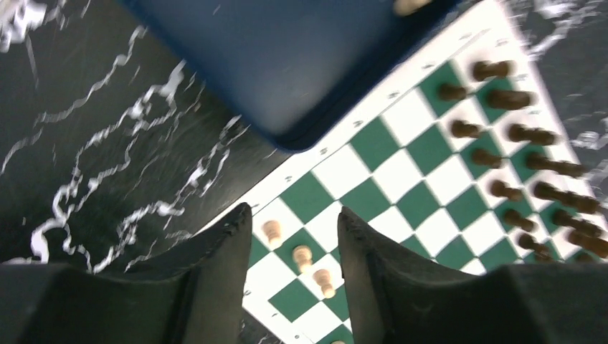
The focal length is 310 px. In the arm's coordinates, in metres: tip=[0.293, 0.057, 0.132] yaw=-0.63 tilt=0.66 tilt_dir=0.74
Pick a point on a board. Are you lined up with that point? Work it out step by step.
Board: pixel (389, 168)
Where the gripper would land, going straight down: (274, 164)
Error right in the image ≈ 0.101 m
Error up in the image ≈ -0.004 m
Image right, in the arm's axes = (cos(yaw), sin(yaw)) = (cos(-0.63), sin(-0.63)) = (0.808, -0.589)
Image up, in the arm's axes = (-sin(yaw), cos(yaw)) = (0.589, 0.808)
Move = error right × image right + error up × image up = 0.101 × (0.808, -0.589) + (-0.004) × (0.589, 0.808) = (0.079, -0.063) m
New position = tip + move = (0.293, 0.057) + (0.079, -0.063) = (0.372, -0.006) m
Distance to move = √(0.079² + (-0.063)²) = 0.101 m
Lined up (within 0.02 m)? 0.101 ≥ 0.02, so no
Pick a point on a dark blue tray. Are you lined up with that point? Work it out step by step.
Dark blue tray: pixel (290, 56)
Where the gripper would land, going straight down: (274, 164)
Error right in the image ≈ 0.013 m
Error up in the image ≈ 0.085 m
Image right, in the arm's axes = (cos(yaw), sin(yaw)) = (cos(-0.63), sin(-0.63)) = (0.808, -0.589)
Image up, in the arm's axes = (-sin(yaw), cos(yaw)) = (0.589, 0.808)
Move = error right × image right + error up × image up = 0.013 × (0.808, -0.589) + 0.085 × (0.589, 0.808) = (0.061, 0.061) m
New position = tip + move = (0.293, 0.057) + (0.061, 0.061) = (0.354, 0.118) m
Distance to move = √(0.061² + 0.061²) = 0.086 m
Lined up (within 0.02 m)? 0.086 ≥ 0.02, so no
